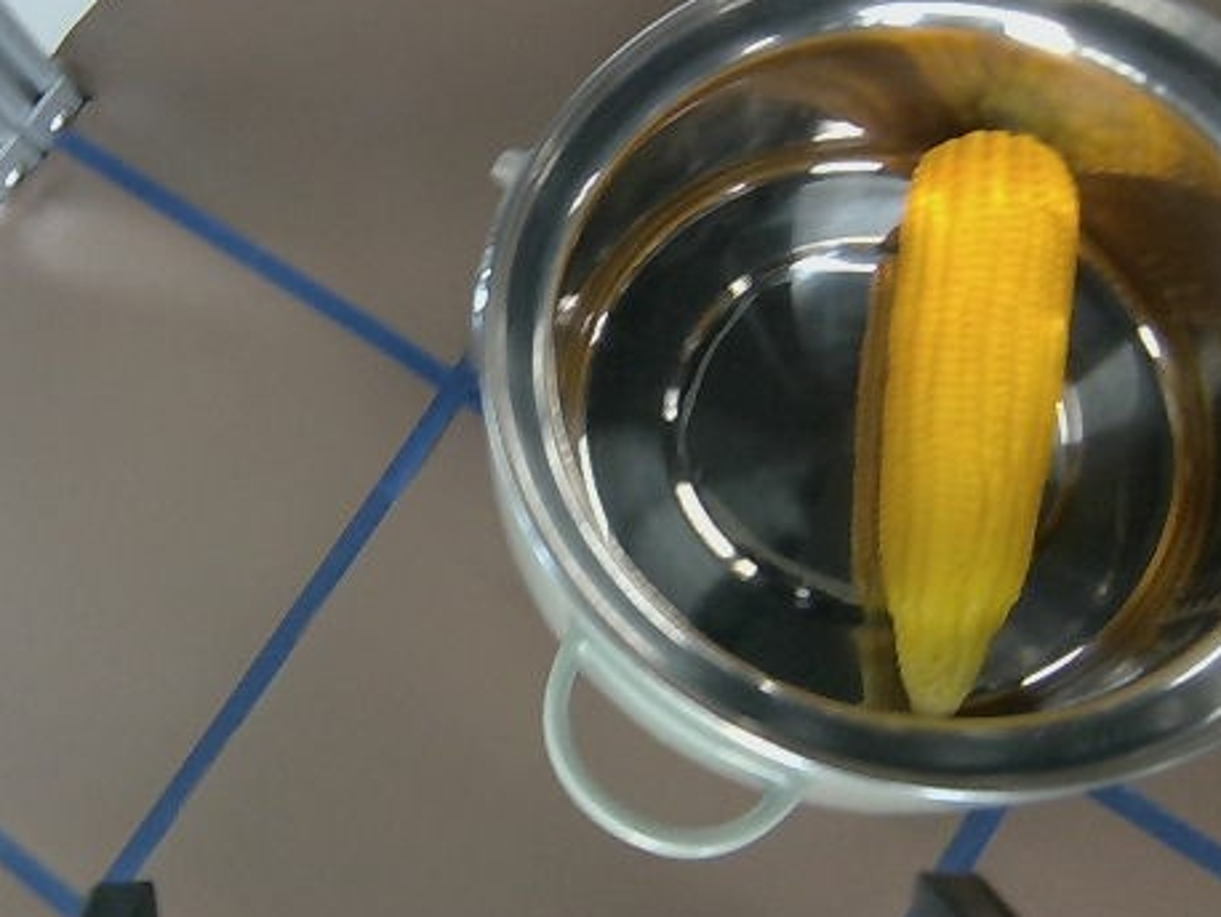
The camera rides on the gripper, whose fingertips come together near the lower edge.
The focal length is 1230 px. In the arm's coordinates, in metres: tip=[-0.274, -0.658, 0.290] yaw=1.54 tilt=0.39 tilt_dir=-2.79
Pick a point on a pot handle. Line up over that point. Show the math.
Pot handle: pixel (662, 838)
Going straight down, the gripper lands at: (593, 830)
Gap right in the image ≈ 0.022 m
Gap up in the image ≈ 0.002 m
Image right, in the arm's axes = (cos(yaw), sin(yaw)) = (cos(1.54), sin(1.54)) = (0.031, 1.000)
Image up, in the arm's axes = (-sin(yaw), cos(yaw)) = (-1.000, 0.031)
Move = gap right × image right + gap up × image up = 0.022 × (0.031, 1.000) + 0.002 × (-1.000, 0.031) = (-0.001, 0.022) m
Target = tip + move = (-0.274, -0.658) + (-0.001, 0.022) = (-0.275, -0.636) m
Distance to move = √((-0.001)² + 0.022²) = 0.022 m
Lined up to begin with (within 0.02 m)? 0.022 ≥ 0.02, so no
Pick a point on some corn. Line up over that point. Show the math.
Corn: pixel (982, 305)
Going straight down, the gripper lands at: (593, 830)
Gap right in the image ≈ 0.125 m
Gap up in the image ≈ 0.152 m
Image right, in the arm's axes = (cos(yaw), sin(yaw)) = (cos(1.54), sin(1.54)) = (0.031, 1.000)
Image up, in the arm's axes = (-sin(yaw), cos(yaw)) = (-1.000, 0.031)
Move = gap right × image right + gap up × image up = 0.125 × (0.031, 1.000) + 0.152 × (-1.000, 0.031) = (-0.148, 0.130) m
Target = tip + move = (-0.274, -0.658) + (-0.148, 0.130) = (-0.422, -0.528) m
Distance to move = √((-0.148)² + 0.130²) = 0.197 m
Lined up to begin with (within 0.02 m)? 0.197 ≥ 0.02, so no
